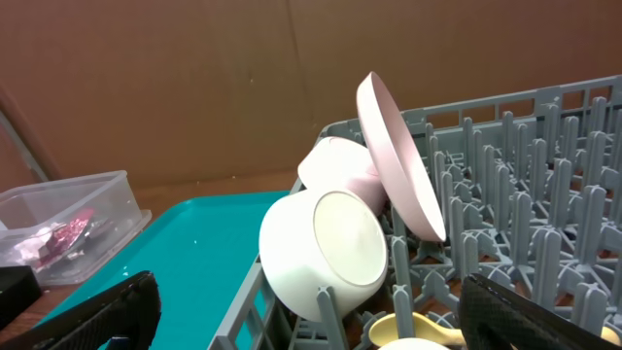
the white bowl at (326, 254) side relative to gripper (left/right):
Right.
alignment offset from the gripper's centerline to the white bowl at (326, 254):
Right 0.5 inches, down 3.1 inches.
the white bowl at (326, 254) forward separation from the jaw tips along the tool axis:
4.6 inches.
